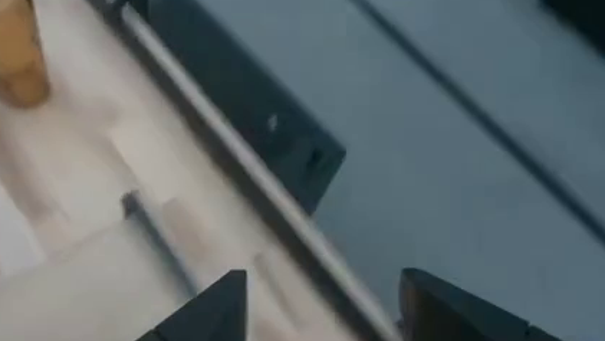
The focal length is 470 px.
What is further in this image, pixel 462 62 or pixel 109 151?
pixel 462 62

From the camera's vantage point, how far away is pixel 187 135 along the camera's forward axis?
61.5 centimetres

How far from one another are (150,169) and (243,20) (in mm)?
1541

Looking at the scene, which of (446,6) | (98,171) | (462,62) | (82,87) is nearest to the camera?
(98,171)

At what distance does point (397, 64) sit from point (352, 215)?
78.9 centimetres

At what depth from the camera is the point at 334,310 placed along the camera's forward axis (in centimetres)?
54.0

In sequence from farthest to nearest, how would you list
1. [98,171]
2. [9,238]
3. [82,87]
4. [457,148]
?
[457,148]
[82,87]
[98,171]
[9,238]

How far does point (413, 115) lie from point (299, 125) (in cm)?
103.1

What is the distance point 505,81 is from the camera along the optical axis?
7.161ft

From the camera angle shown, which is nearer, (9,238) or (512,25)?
(9,238)

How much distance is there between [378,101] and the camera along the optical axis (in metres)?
1.930

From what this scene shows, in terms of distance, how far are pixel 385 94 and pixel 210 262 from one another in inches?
61.10

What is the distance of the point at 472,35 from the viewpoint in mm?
2297

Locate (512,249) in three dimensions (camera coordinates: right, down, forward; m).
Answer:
(0.758, 0.289, 1.714)

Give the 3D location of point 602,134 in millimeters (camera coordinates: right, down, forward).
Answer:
(1333, -156, 2154)

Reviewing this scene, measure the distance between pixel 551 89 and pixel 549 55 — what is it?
0.233 metres

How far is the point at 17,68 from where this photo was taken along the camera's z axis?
1.718ft

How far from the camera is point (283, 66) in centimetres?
190.6

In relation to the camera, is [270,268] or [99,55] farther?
[99,55]

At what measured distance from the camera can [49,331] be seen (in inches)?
12.82

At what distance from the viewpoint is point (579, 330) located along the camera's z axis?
1.612 m

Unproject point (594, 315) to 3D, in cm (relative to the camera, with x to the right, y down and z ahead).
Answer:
(102.6, 51.3, 165.5)

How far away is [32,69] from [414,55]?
1.820 m
